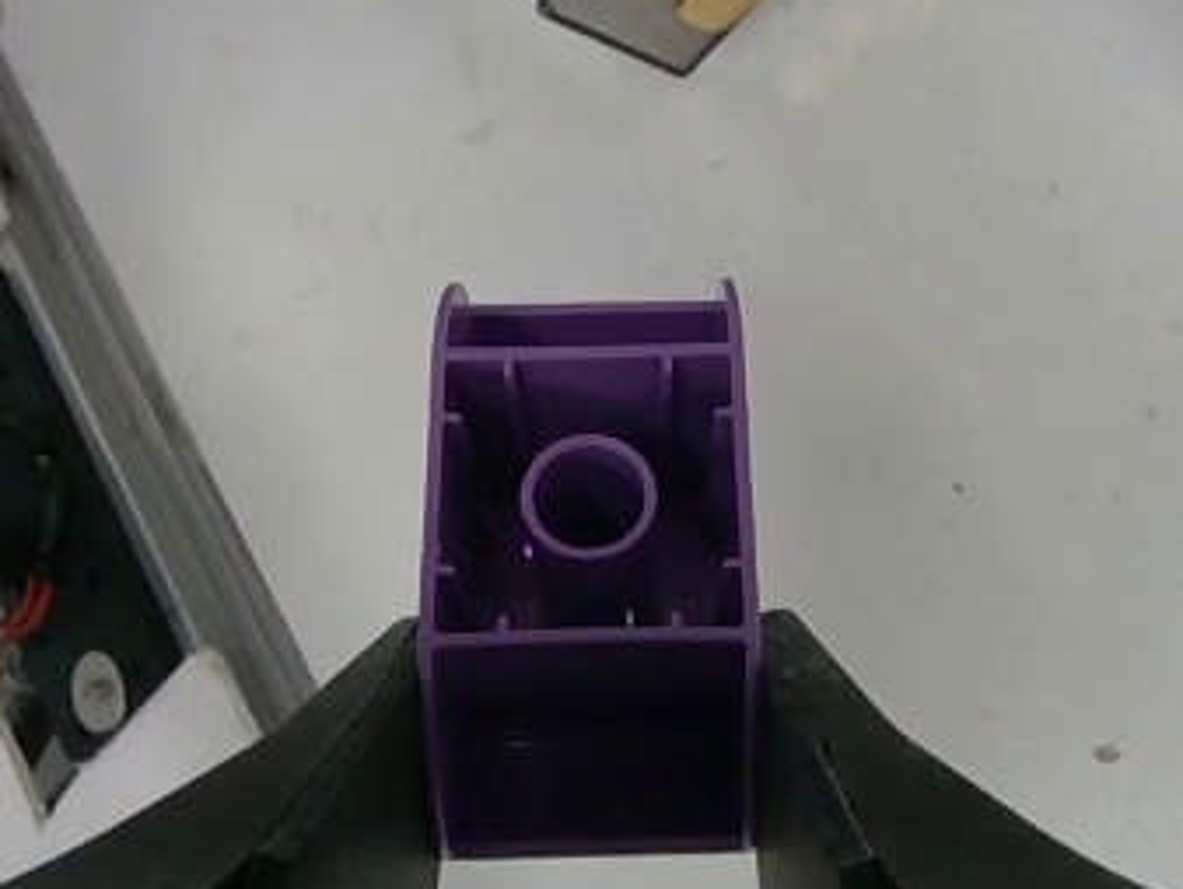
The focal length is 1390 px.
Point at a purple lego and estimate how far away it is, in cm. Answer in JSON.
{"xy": [586, 593], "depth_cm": 14.0}
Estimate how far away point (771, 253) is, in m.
0.368
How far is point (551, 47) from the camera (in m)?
0.409
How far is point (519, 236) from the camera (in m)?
0.415
